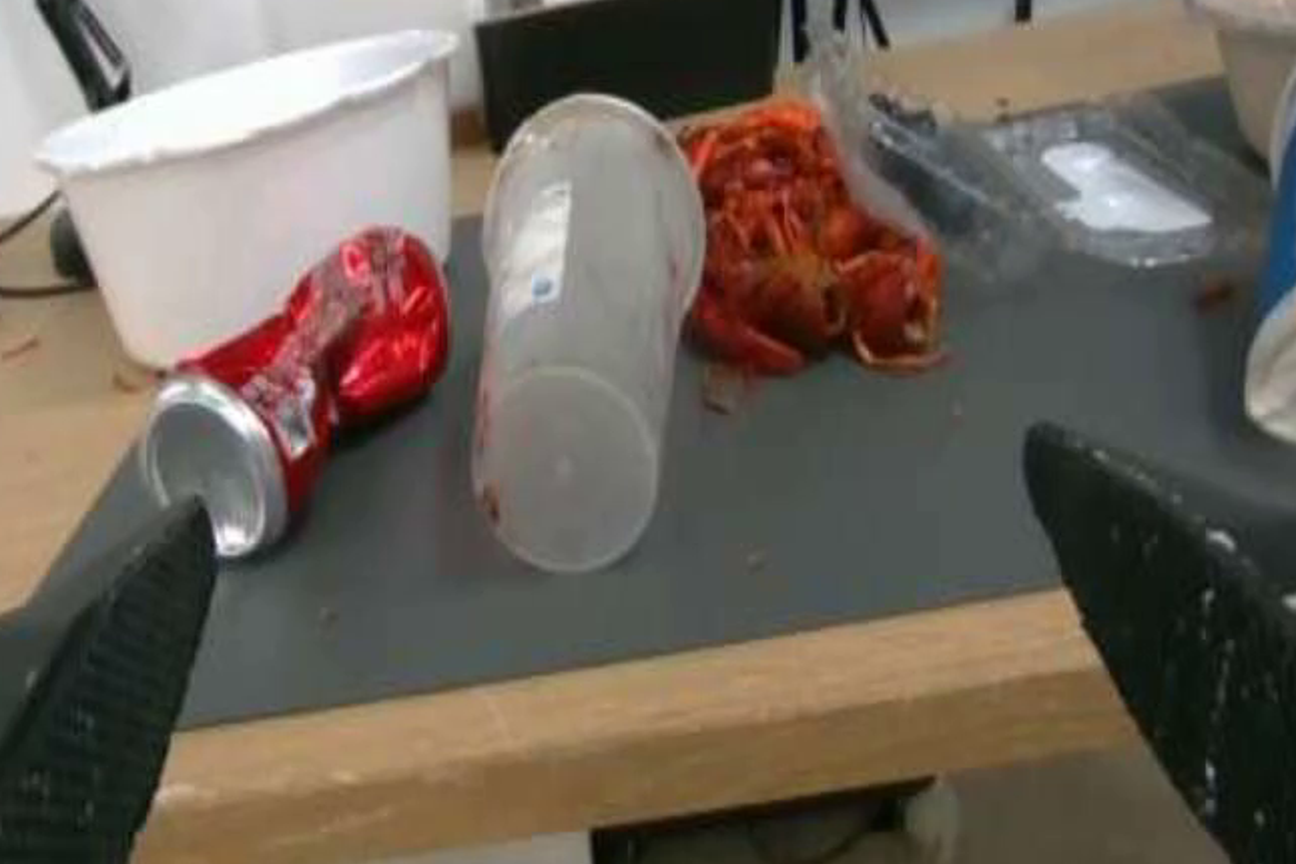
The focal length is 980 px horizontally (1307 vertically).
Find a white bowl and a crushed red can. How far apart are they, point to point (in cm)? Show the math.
White bowl: at (213, 185), depth ≈ 44.8 cm
Crushed red can: at (241, 425), depth ≈ 32.9 cm
Offset across the image ≈ 9.5 cm
Depth offset = 44.8 - 32.9 = 11.9 cm
Distance = sqrt(offset across the image^2 + depth offset^2) = sqrt(9.5^2 + 11.9^2) = 15.2 cm
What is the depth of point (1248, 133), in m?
0.483
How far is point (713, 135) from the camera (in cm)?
56.2
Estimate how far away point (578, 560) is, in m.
0.311
